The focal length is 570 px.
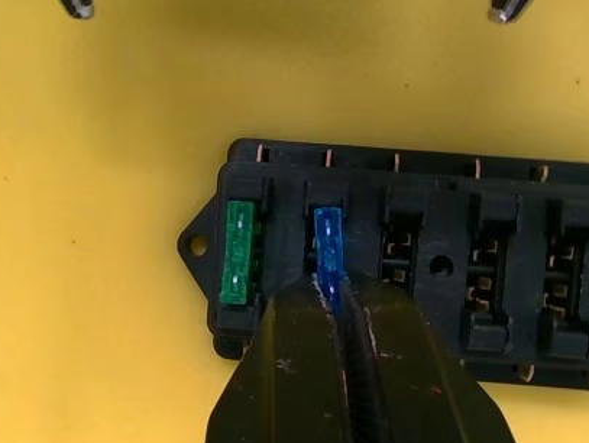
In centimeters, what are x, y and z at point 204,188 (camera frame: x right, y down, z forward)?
(-2.1, -0.8, 13.4)

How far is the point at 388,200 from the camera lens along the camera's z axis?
10.8 centimetres

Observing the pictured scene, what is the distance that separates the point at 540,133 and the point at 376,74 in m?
0.041

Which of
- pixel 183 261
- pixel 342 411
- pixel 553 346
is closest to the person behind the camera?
pixel 342 411

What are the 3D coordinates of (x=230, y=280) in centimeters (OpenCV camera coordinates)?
(-1.2, 1.1, 10.8)

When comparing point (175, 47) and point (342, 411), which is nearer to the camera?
point (342, 411)

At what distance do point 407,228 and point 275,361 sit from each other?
5.3 cm

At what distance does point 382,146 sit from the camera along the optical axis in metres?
0.134

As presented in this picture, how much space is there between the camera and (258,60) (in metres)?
0.136

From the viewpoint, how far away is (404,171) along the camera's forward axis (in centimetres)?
12.5

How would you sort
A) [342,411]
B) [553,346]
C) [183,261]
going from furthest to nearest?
[183,261] > [553,346] > [342,411]

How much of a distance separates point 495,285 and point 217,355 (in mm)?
64

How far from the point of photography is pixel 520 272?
0.110 m

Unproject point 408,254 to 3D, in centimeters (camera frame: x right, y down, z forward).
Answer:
(2.3, 0.7, 11.3)

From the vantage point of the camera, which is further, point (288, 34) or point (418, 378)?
point (288, 34)

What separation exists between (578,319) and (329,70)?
0.254ft

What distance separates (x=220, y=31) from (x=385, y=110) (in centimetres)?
4.4

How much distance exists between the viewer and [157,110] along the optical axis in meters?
0.135

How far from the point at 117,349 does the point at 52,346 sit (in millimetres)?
16

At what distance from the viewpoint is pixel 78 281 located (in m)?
0.133

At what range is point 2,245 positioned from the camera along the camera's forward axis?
0.132 meters

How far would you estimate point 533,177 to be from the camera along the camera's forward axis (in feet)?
0.413
